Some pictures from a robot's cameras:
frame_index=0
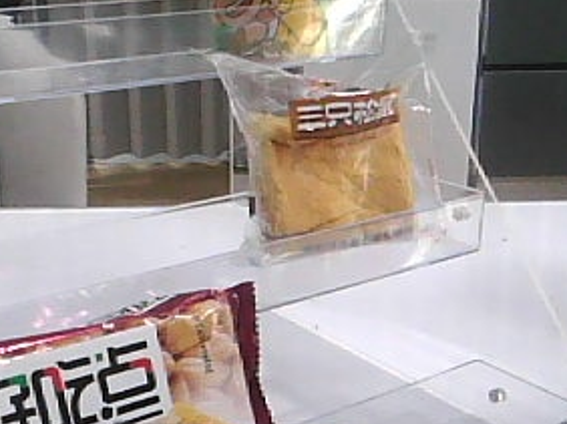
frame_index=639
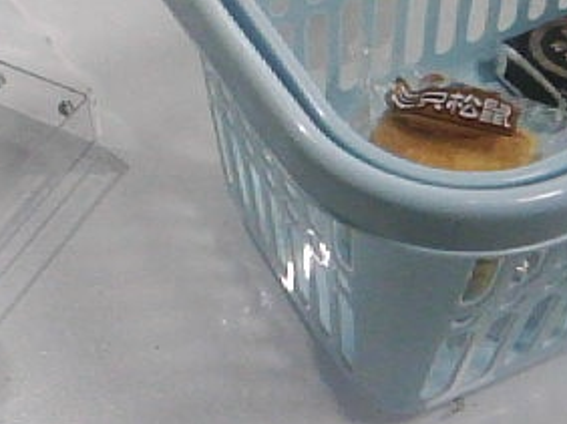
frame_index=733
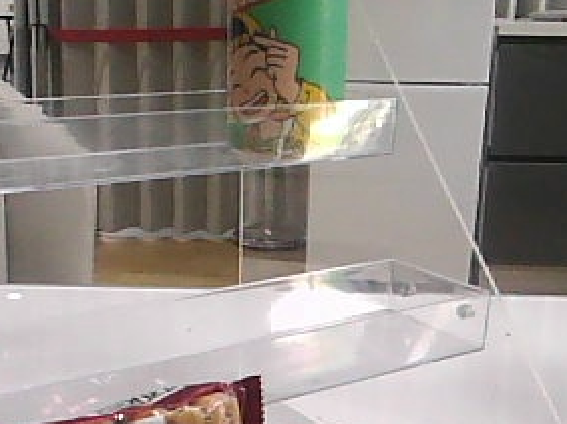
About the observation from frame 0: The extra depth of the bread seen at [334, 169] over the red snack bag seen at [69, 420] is 13.9 centimetres.
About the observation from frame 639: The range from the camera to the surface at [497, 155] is 45.3 centimetres.
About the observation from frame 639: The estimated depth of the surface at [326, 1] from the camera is 46.9 centimetres.
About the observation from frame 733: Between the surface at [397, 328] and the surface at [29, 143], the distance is 20.0 centimetres.
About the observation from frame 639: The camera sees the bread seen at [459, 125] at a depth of 45.2 centimetres.
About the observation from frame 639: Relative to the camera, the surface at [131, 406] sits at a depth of 43.0 centimetres.
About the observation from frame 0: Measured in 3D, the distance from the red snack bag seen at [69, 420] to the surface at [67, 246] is 51.8 centimetres.
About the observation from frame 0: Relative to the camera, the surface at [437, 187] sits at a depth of 51.0 centimetres.
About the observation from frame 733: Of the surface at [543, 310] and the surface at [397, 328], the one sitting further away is the surface at [543, 310].
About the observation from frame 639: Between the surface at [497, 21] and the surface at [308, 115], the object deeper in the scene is the surface at [497, 21].
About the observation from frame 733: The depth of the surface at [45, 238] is 167.7 centimetres.
